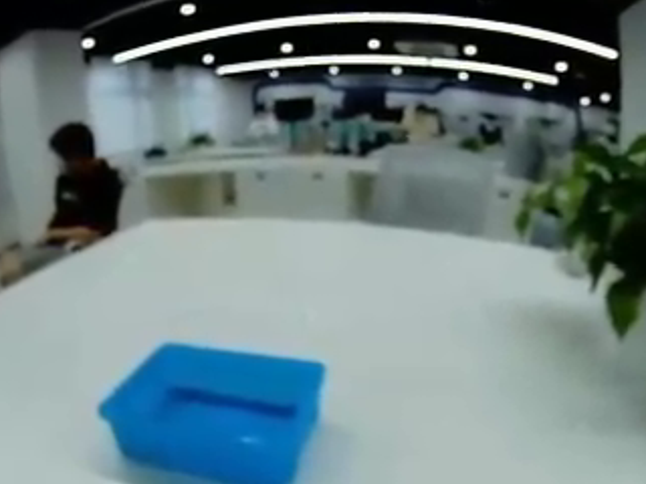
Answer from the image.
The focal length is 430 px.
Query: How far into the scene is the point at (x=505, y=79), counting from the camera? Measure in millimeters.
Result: 4838 millimeters.
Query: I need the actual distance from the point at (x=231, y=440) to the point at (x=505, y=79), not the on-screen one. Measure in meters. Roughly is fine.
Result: 5.65 meters.
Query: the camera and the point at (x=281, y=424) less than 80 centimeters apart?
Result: Yes.
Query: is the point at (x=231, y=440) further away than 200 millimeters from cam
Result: Yes.
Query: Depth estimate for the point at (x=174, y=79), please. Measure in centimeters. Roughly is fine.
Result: 546 centimeters.
